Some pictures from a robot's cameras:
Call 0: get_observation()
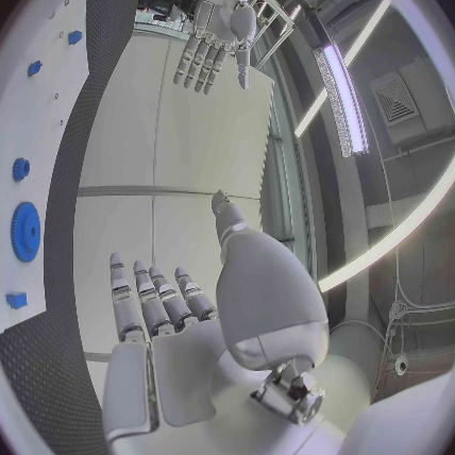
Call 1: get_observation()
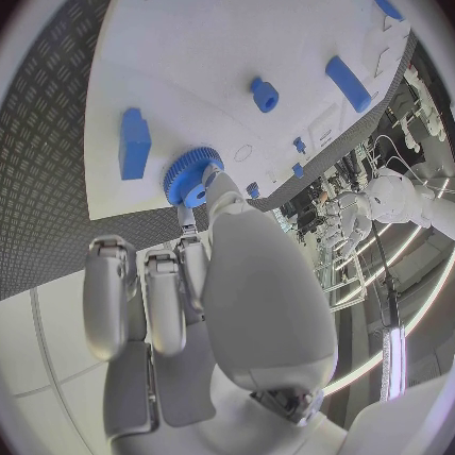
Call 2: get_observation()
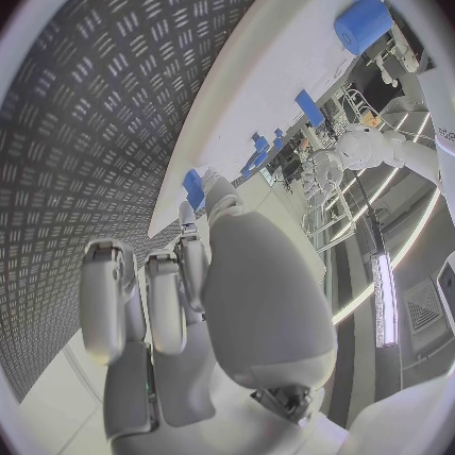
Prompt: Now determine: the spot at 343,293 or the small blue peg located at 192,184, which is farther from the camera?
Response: The spot at 343,293 is the more distant one.

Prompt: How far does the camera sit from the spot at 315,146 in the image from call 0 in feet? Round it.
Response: The spot at 315,146 in the image from call 0 sits about 6 ft away.

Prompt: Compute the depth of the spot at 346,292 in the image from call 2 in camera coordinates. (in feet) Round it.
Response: That's 6 ft.

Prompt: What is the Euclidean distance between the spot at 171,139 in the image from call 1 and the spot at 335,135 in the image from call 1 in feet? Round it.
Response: 1 ft or so.

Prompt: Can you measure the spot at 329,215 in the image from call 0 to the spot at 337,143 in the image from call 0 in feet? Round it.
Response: About 3 ft.

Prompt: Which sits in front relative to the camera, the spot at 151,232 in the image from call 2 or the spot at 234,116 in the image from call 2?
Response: Pretty sure it's the spot at 234,116 in the image from call 2.

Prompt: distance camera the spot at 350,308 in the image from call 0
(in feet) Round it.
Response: Roughly 5 ft from the viewpoint.

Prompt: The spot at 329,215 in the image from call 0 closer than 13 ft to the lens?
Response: yes

